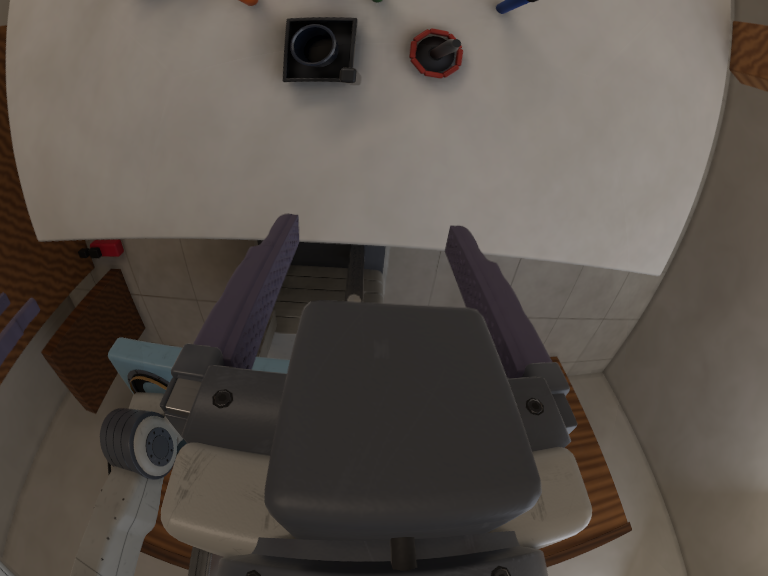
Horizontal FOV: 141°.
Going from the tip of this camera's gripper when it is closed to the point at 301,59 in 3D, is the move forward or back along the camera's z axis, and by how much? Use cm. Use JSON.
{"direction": "forward", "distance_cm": 13.8}

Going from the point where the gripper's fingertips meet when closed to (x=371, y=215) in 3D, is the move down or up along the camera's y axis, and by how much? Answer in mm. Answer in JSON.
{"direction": "up", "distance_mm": 90}

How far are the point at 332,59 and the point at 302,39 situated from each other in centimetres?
5.0

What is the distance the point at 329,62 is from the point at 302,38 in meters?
0.050

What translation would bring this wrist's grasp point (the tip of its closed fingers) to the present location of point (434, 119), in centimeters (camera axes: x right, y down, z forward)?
(8.1, -22.1, 24.8)

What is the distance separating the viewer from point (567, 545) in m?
0.957

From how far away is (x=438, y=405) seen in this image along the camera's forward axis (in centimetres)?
3.6

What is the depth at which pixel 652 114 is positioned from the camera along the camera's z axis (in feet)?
1.223

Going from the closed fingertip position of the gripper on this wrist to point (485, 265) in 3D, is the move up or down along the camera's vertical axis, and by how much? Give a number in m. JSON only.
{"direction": "down", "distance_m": 0.020}

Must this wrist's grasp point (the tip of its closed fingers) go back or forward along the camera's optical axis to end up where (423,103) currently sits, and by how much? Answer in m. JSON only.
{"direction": "forward", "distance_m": 0.233}

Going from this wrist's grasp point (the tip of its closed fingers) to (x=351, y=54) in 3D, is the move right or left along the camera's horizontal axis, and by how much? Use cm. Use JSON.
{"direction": "left", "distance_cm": 3.7}

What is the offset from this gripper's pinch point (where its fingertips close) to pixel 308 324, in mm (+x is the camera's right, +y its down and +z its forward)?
(-6, 35, -120)

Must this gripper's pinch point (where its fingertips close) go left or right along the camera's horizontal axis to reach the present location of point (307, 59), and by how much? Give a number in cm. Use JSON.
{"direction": "left", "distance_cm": 9.9}

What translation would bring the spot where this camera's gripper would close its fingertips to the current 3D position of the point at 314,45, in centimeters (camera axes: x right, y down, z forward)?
(-8.9, -29.9, 16.0)

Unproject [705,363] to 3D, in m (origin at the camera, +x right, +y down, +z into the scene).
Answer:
(2.074, 0.487, 1.195)

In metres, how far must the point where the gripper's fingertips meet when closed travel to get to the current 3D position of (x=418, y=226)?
0.368

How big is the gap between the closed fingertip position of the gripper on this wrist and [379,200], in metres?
0.343

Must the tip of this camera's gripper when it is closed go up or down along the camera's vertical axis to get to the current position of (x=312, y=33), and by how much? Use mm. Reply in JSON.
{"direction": "up", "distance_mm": 299}

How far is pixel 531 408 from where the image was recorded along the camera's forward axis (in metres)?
0.060

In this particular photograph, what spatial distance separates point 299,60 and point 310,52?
0.058 metres
